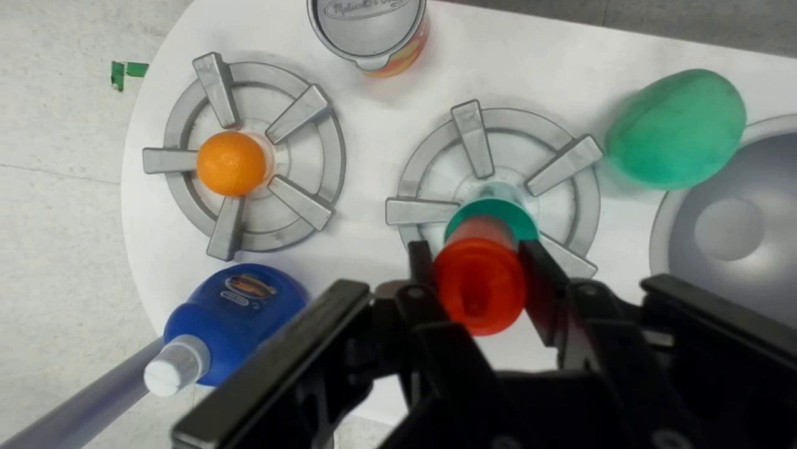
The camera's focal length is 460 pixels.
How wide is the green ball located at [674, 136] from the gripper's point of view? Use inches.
Approximately 2.4 in.
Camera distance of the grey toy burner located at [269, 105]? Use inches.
12.6 in from the camera.
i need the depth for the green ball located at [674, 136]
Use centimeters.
24.2 cm or so.
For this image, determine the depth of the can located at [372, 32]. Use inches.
That's 10.4 in.
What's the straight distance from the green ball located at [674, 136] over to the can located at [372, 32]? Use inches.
roughly 6.9 in
